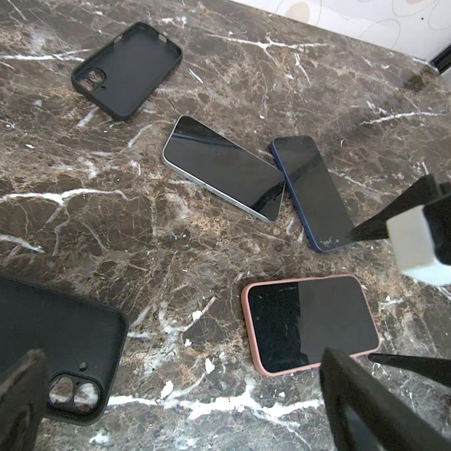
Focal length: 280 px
If this image were projected onto a see-through screen, is the pink phone case at (x=311, y=324) on the right or left for viewers behind the screen?
=> left
If you stood opposite the camera facing the lens, which side is the pink phone case at (x=311, y=324) on, right or left?
=> left
Where should a text box go to avoid covering the blue phone, left or right?
=> left
Gripper shoves the blue phone sideways, camera view: which way does it go, left or right?
=> right
